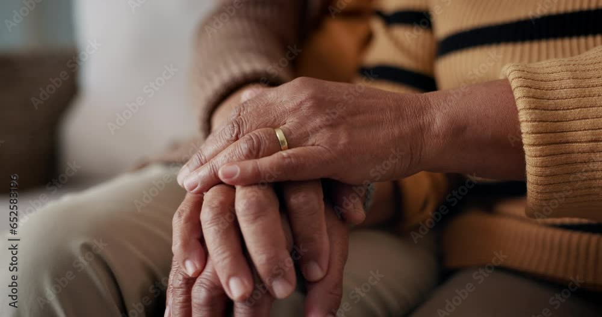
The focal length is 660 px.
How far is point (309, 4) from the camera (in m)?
0.66
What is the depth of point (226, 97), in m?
0.54
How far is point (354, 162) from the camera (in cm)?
37.2
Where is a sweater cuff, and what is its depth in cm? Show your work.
Pixel: (233, 82)
Edges: (200, 101), (272, 61)
Size in pixels = sqrt((272 - 200)^2 + (101 - 61)^2) = 82 px
Actual size ≈ 6.8 cm
Distance from the camera = focal length * actual size / size in pixels = 660 * 6.8 / 82 = 54.7 cm
